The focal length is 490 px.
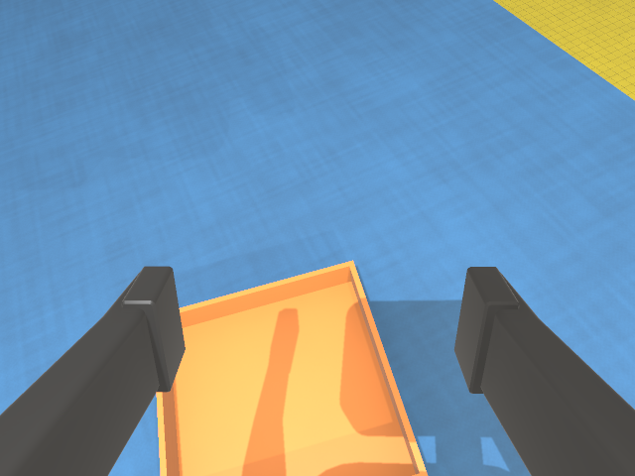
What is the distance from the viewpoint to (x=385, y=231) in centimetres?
26.8

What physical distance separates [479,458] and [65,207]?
271mm

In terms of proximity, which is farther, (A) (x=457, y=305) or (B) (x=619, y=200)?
(B) (x=619, y=200)

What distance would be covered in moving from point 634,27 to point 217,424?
1573 mm

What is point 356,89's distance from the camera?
33.8 centimetres

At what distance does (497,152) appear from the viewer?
29.1cm

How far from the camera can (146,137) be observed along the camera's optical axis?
33.6cm

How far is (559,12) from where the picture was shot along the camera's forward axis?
1.403 meters

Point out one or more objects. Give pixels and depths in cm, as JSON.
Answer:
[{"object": "tray", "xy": [286, 399], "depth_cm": 22.0}]

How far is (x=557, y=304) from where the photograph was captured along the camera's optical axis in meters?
0.233

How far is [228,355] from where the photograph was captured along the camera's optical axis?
0.235 meters

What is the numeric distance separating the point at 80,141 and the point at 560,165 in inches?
12.27

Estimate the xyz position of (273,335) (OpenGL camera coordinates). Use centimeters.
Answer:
(-2.1, -4.7, -23.8)

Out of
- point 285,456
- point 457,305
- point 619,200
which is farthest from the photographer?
point 619,200

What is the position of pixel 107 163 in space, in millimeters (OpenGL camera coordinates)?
(-140, 50, -326)

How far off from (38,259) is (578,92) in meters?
0.347

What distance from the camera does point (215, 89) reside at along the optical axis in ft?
1.169
